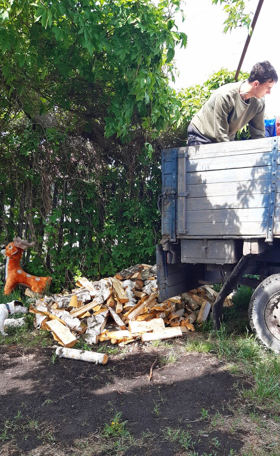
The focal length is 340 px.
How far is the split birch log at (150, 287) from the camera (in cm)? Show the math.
Endpoints: (149, 279), (149, 295)
Physical span ≈ 23.0 cm
Span in pixels = 295 - 279 = 16 px
Distance = focal length × physical span / span in pixels = 340 × 23.0 / 16 = 488.8 cm
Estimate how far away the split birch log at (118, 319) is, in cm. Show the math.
Endpoints: (108, 307), (124, 329)
Physical span ≈ 37.5 cm
Span in pixels = √((124 - 108)² + (329 - 307)²) = 27 px
Distance = focal length × physical span / span in pixels = 340 × 37.5 / 27 = 472.2 cm
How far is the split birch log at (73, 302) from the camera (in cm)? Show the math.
Endpoints: (74, 294), (74, 307)
Physical span ≈ 18.4 cm
Span in pixels = 307 - 294 = 13 px
Distance = focal length × physical span / span in pixels = 340 × 18.4 / 13 = 481.2 cm
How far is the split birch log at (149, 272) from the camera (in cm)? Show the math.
Endpoints: (155, 264), (142, 280)
Physical span ≈ 32.5 cm
Span in pixels = √((155 - 142)² + (280 - 264)²) = 21 px
Distance = focal length × physical span / span in pixels = 340 × 32.5 / 21 = 526.2 cm
